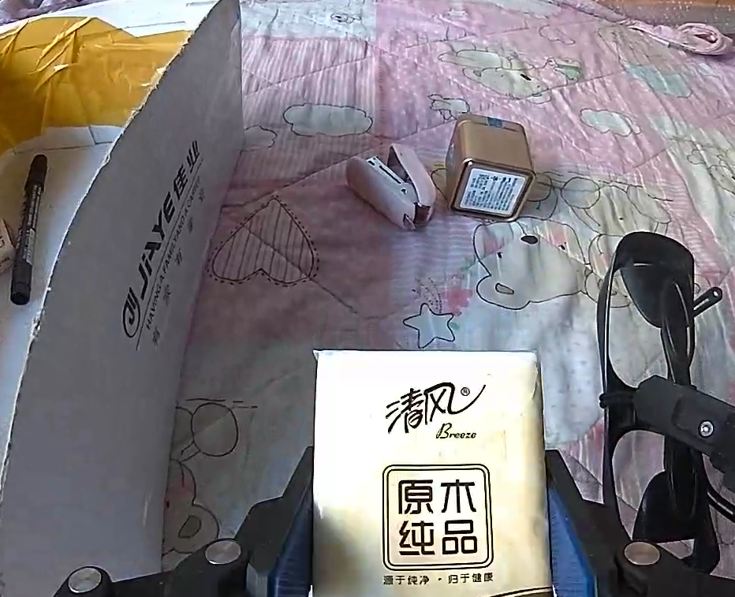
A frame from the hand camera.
In camera coordinates, the pink bear-print quilt at pixel (589,61) has a depth of 479 mm.
The distance separating the gold square tin at pixel (488,167) and the pink bear-print quilt at pixel (589,61) is roughly 340 mm.
The camera is separated from the gold square tin at pixel (488,167) by 278 mm.
The black marker at pixel (26,226) appears at a camera distance of 268 mm.
Seen from the camera, the cardboard box at pixel (149,242) lies at a depth of 181 mm.
The gold-and-white tissue pack at pixel (432,493) appears at a camera distance of 94 mm.
The pink-white stapler at pixel (392,186) lies at roughly 292 mm from the camera.
The real-world distance between the pink-white stapler at pixel (392,186) and the black marker at pixel (26,226) is approximately 250 mm.
